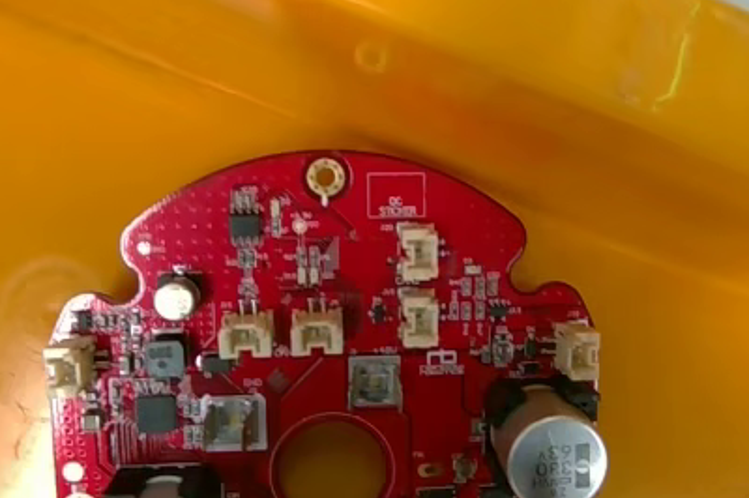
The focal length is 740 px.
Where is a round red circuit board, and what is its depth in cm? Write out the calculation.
Location: (323, 395)
Endpoints: (48, 385), (600, 436)
Size in the image = sqrt((600 - 48)**2 + (436 - 385)**2) = 554 px
Real size ~ 8.5 cm
Distance = focal length * real size / size in the image = 740 * 8.5 / 554 = 11.4 cm
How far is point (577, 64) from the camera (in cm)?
7.6
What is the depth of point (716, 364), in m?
0.14
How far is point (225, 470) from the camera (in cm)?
12.3
